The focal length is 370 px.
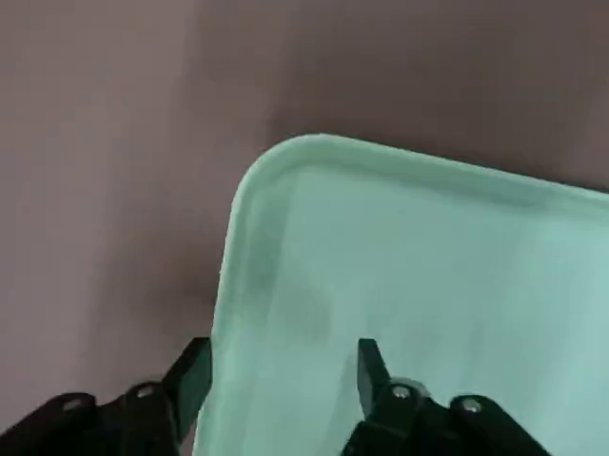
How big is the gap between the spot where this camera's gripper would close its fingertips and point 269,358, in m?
0.02

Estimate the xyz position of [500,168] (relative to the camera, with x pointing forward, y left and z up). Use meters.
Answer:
(0.158, -0.084, 0.028)

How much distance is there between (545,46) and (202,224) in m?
0.16

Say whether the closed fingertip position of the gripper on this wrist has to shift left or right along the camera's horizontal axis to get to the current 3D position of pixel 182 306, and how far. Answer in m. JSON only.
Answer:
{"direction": "left", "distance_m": 0.047}

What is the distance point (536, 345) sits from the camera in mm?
173

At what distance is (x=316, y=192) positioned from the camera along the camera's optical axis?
0.16 meters

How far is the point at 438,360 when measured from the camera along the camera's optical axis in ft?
0.57

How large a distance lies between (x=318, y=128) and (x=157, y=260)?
9.0cm

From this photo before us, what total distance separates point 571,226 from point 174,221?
175 millimetres

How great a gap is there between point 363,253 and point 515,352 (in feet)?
0.29

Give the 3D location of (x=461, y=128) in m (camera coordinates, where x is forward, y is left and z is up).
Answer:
(0.154, -0.065, 0.044)

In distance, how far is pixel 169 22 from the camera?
0.14m

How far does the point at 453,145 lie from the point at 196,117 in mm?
108

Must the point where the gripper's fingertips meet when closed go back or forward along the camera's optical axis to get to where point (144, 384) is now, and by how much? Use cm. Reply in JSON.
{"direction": "back", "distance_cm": 5.0}

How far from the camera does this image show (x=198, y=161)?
15.5 centimetres

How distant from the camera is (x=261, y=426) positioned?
0.18 m

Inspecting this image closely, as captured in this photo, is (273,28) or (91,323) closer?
(273,28)

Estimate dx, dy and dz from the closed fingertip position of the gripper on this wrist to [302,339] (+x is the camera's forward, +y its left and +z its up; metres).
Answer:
(0.014, -0.006, 0.002)

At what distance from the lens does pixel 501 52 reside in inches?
5.88

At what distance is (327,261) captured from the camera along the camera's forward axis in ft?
0.54

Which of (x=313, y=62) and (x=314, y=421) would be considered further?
(x=314, y=421)

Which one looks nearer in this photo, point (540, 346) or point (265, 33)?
point (265, 33)

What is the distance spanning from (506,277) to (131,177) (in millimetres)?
171

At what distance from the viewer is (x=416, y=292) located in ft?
0.55

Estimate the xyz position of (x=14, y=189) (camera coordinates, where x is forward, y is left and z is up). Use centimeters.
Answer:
(15.4, 12.3, 1.9)
